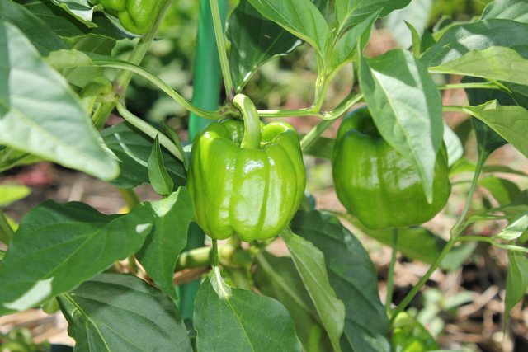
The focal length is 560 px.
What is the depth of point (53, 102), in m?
0.279
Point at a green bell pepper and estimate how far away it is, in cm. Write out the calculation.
Position in the image: (245, 176)
Edges: (240, 236), (252, 102)
Apparent size = sqrt((252 - 240)**2 + (236 - 102)**2) = 135 px
Real size ~ 9.9 cm
Depth = focal length * real size / apparent size = 560 * 9.9 / 135 = 41.1 cm
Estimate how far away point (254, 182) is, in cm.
40.4
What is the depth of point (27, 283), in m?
0.331
